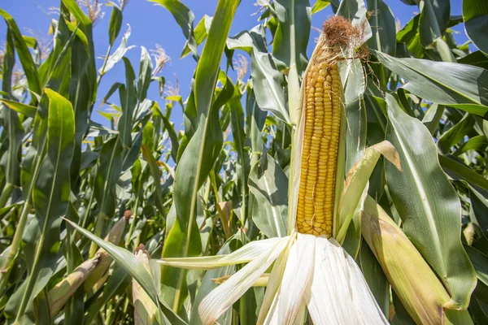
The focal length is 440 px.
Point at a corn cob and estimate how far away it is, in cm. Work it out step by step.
Location: (320, 148)
Edges: (315, 234), (321, 55)
Size in the image = √((321 − 315)² + (234 − 55)²) = 179 px
Physical size ≈ 20.8 cm
Depth = focal length × physical size ÷ size in the image = 440 × 20.8 ÷ 179 = 51.1 cm
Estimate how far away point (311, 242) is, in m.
0.50
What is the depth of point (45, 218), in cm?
71.5
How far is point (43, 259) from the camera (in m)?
0.70
